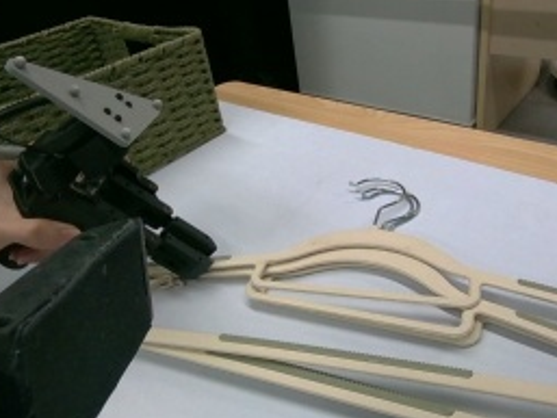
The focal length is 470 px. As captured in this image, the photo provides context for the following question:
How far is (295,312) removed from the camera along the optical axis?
0.322 m

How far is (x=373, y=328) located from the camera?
29.9 centimetres

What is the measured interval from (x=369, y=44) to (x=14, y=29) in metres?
1.082

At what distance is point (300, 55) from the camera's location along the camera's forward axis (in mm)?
1898

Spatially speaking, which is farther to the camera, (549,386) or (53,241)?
(53,241)

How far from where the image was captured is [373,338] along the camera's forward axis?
0.291 meters

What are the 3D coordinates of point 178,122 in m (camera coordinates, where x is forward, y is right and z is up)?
(0.523, -0.107, 0.094)

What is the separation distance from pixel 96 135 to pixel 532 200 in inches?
12.80

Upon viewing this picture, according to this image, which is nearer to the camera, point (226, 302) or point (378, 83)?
point (226, 302)

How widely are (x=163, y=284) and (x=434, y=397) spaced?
216 mm

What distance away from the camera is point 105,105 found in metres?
0.288

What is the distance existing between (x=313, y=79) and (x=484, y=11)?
74.5 centimetres

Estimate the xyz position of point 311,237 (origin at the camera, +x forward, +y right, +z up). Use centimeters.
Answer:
(38.1, 2.7, -2.3)

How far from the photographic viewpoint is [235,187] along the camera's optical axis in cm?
46.9

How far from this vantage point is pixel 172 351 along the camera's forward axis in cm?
31.2

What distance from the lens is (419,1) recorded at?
1.440m

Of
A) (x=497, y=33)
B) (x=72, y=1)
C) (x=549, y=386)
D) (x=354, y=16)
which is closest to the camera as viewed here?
(x=549, y=386)

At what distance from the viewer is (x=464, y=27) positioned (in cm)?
138.7

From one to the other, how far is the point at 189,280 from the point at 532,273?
0.248 meters

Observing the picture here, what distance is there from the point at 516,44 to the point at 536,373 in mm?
1363

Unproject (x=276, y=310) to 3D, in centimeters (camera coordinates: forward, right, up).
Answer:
(32.7, -0.1, -7.0)

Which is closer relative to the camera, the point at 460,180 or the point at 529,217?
the point at 529,217

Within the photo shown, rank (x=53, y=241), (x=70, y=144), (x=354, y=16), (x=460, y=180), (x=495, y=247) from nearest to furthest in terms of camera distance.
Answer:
(x=70, y=144)
(x=53, y=241)
(x=495, y=247)
(x=460, y=180)
(x=354, y=16)
